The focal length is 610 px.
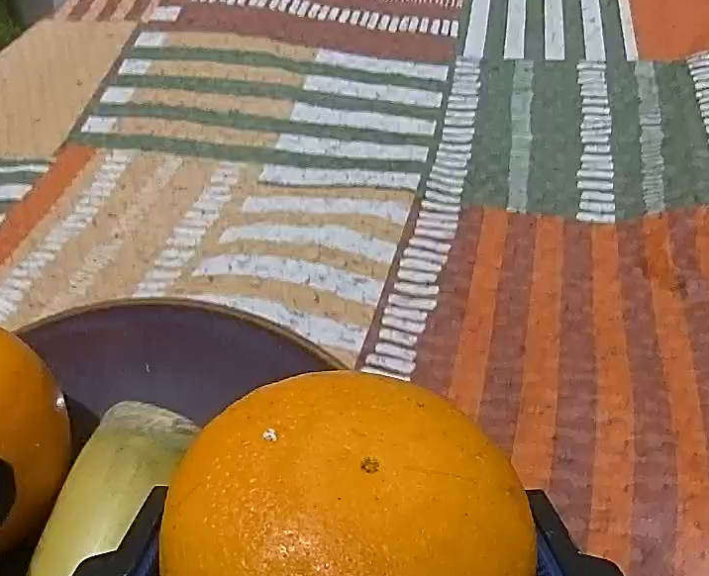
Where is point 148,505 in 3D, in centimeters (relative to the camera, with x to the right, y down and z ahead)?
(-3.7, 3.8, 10.0)

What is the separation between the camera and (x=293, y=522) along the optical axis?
0.260 ft

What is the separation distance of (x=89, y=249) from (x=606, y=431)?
22.0cm

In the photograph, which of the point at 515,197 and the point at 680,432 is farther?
the point at 515,197

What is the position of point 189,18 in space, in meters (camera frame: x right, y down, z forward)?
(-0.104, -0.176, 0.358)

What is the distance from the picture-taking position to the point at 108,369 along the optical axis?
0.17 metres

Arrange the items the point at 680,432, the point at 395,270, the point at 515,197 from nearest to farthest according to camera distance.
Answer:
1. the point at 680,432
2. the point at 395,270
3. the point at 515,197

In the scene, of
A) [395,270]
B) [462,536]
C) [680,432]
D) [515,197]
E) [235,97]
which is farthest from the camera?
[235,97]

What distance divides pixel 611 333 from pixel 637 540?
0.261 feet

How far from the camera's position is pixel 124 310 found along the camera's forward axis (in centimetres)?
18.0

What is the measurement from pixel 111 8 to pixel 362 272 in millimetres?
289

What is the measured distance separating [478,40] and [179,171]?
0.19m

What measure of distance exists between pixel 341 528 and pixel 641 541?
103mm

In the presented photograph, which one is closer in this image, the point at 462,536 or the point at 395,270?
the point at 462,536

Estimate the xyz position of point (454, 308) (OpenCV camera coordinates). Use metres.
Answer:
(0.036, 0.007, 0.218)

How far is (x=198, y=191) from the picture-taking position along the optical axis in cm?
28.3

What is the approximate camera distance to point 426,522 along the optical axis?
79mm

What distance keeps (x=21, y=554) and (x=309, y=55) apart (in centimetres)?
29.9

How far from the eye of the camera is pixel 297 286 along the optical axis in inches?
8.93

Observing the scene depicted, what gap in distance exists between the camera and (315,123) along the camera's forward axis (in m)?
0.31

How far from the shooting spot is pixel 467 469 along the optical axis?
0.09 m

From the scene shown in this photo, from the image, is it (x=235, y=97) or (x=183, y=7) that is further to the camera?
(x=183, y=7)

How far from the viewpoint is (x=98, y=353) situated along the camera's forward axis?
0.18m
